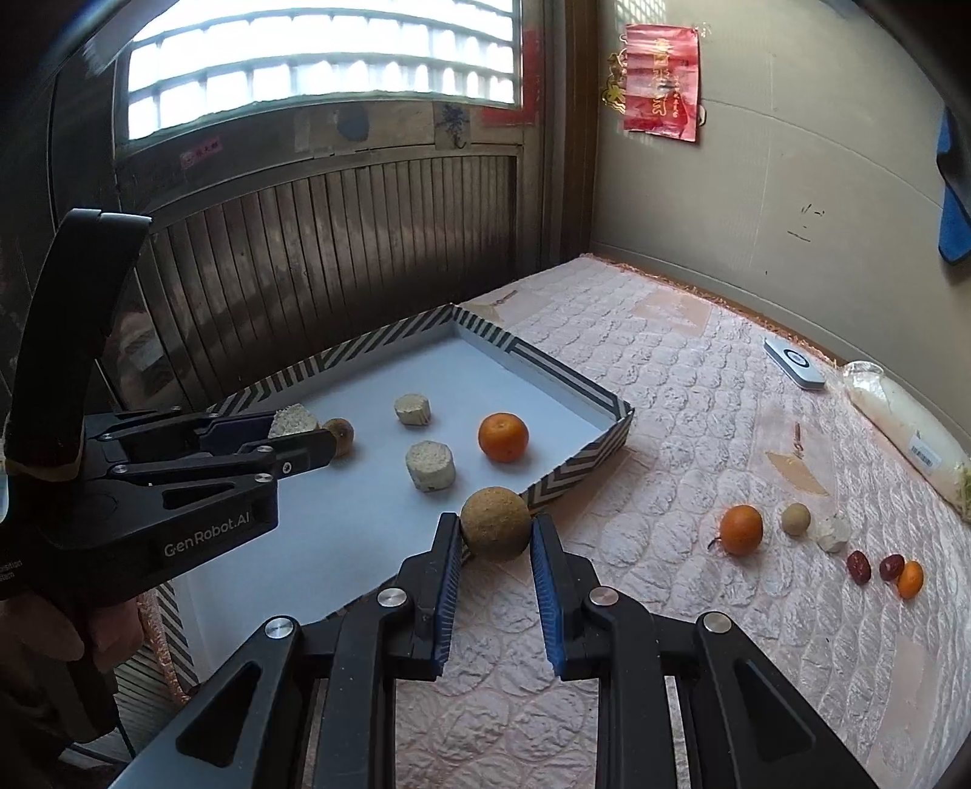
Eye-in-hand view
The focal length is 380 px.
### To put the small orange at (504, 436) where the firm round fruit at (740, 532) is, should it go right or left in the photo?
right

### Based on the photo, is the small orange at (504, 436) narrow enough to grip with fingers that open to 5 centimetres?
yep

